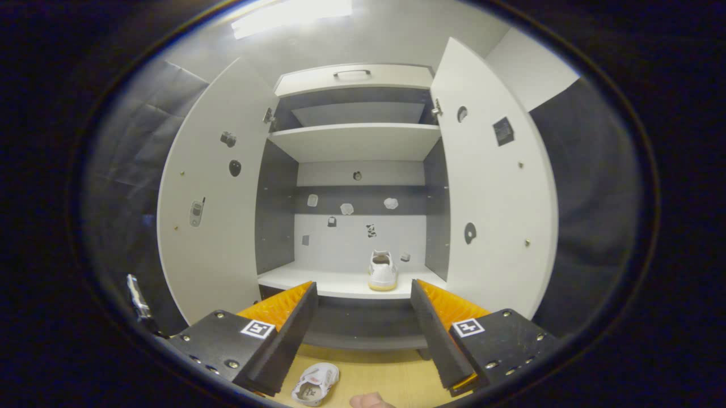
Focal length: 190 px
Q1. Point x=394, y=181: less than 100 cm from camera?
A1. yes

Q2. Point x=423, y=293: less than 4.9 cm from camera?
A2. no

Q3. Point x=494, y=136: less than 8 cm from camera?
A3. no

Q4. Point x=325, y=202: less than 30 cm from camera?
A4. no

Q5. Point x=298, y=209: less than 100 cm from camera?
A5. yes

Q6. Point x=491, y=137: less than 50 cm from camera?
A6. yes

